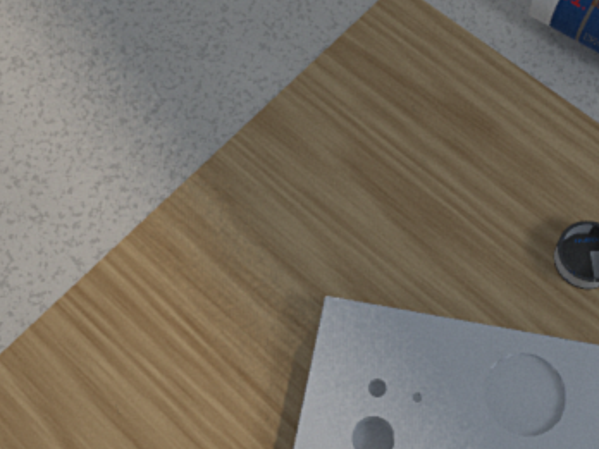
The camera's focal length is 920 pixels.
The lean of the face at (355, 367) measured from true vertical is 90 deg.
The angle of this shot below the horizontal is 68 deg.
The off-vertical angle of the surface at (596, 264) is 90 deg.
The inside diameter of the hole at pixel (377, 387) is 0.9 centimetres.
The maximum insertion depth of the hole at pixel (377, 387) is 0.6 centimetres.
